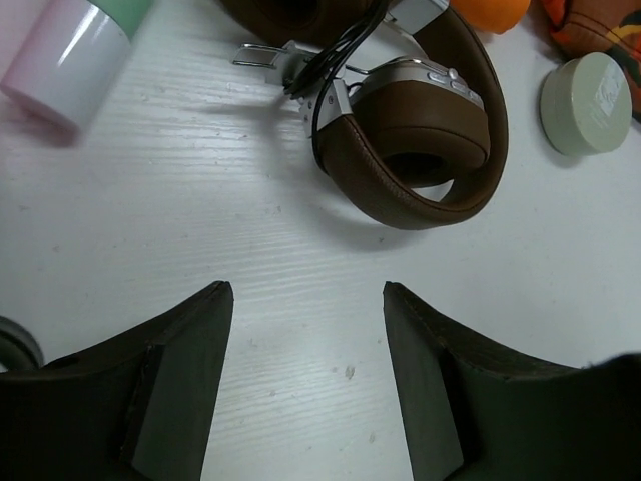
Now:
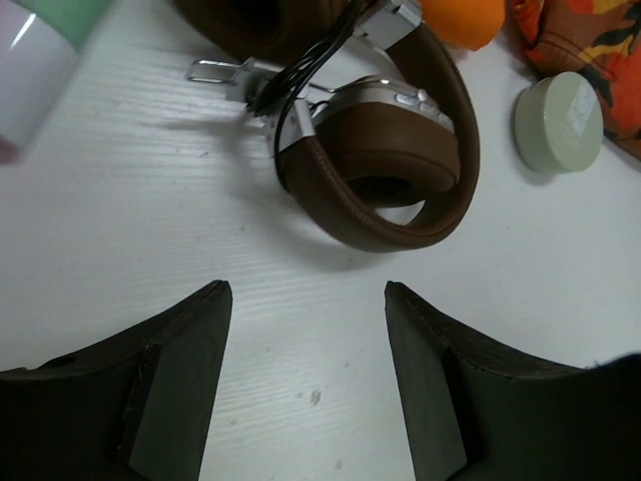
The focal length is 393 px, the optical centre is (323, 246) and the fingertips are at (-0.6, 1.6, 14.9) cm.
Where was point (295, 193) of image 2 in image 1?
[331, 172]
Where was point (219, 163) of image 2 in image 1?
[257, 146]
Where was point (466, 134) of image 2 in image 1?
[495, 112]
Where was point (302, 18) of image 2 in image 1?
[338, 2]
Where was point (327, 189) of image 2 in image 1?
[363, 166]
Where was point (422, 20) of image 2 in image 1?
[449, 4]
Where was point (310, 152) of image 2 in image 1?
[347, 130]
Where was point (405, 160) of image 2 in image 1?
[438, 136]
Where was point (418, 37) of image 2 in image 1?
[446, 20]
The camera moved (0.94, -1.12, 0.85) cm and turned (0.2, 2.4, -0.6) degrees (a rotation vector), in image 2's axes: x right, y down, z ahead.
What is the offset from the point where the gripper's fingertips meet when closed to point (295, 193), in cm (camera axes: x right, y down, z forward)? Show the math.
Match in image 1: (331, 172)
Lens distortion: small
Without the rotation = (331, 172) rotated by (-0.2, -2.4, 0.6) degrees = (315, 173)
Shift in x = 315 − 295 = 20 px
Pixels from centre = 315 − 323 = -8 px
Depth = (focal length × move right − pixels from centre × move ahead) ÷ shift = (393 × 0.94 − (-8) × 0.85) ÷ 20 = (369.42 − (-6.8)) ÷ 20 = 376.22 ÷ 20 = 18.8 cm
Right of the camera = (x − centre x) × depth ÷ focal length = (295 − 323) × 18.8 ÷ 393 = -1.3 cm
Down from the camera = (y − centre y) × depth ÷ focal length = (193 − 246) × 18.8 ÷ 393 = -2.5 cm
Offset = (right, down, depth) − fingertips = (-1.3, -2.5, 18.8) − (-0.6, 1.6, 14.9) = (-0.7, -4.1, 3.9) cm
Between the fingers? no
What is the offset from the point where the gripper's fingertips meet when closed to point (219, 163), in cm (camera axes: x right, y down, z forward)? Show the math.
Match in image 1: (257, 146)
Lens distortion: small
Without the rotation = (257, 146) rotated by (-0.2, -2.4, 0.6) degrees = (241, 146)
Shift in x = 241 − 219 = 22 px
Pixels from centre = 241 − 323 = -82 px
Depth = (focal length × move right − pixels from centre × move ahead) ÷ shift = (393 × 0.94 − (-82) × 0.85) ÷ 22 = (369.42 − (-69.7)) ÷ 22 = 439.12 ÷ 22 = 20.0 cm
Right of the camera = (x − centre x) × depth ÷ focal length = (219 − 323) × 20.0 ÷ 393 = -5.3 cm
Down from the camera = (y − centre y) × depth ÷ focal length = (163 − 246) × 20.0 ÷ 393 = -4.2 cm
Offset = (right, down, depth) − fingertips = (-5.3, -4.2, 20.0) − (-0.6, 1.6, 14.9) = (-4.7, -5.8, 5.1) cm
Between the fingers? no
